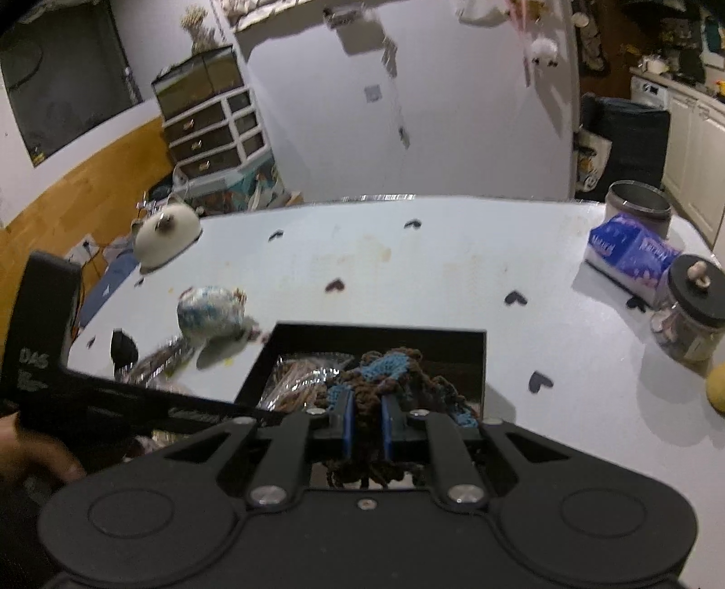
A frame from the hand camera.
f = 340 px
Length of the straight line joining the tissue pack @ (630,254) and the black tray @ (376,333)?
Answer:
12.7 inches
Which one is closer to the lens, the black tray @ (376,333) or the spot at pixel (470,187), in this image?
Answer:
The black tray @ (376,333)
If I'm looking through this camera, how far away is the tissue pack @ (630,254)?
Answer:
12.3 inches
Need the farther of the spot at pixel (287,32) and the metal tin @ (639,206) from the camera.
Answer:
The spot at pixel (287,32)
What is the depth value of the spot at pixel (614,89)?
Answer:
73.1 inches
